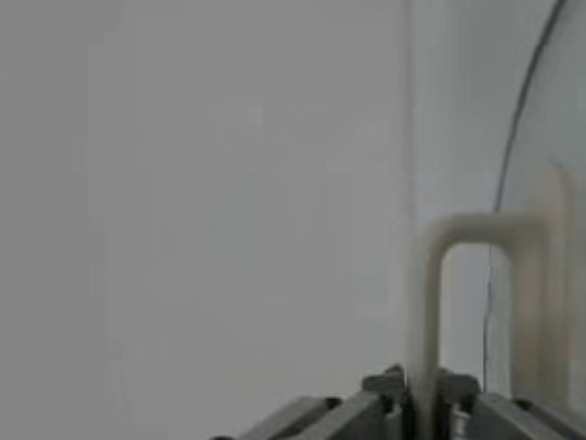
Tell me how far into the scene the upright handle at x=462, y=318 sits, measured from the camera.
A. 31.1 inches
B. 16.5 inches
B. 16.5 inches
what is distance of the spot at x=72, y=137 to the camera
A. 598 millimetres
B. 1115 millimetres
A. 598 millimetres
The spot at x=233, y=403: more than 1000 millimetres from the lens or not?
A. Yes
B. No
B. No
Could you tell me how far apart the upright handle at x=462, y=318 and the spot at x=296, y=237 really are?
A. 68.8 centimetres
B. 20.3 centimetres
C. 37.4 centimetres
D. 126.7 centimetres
B. 20.3 centimetres
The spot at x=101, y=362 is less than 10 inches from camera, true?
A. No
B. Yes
A. No
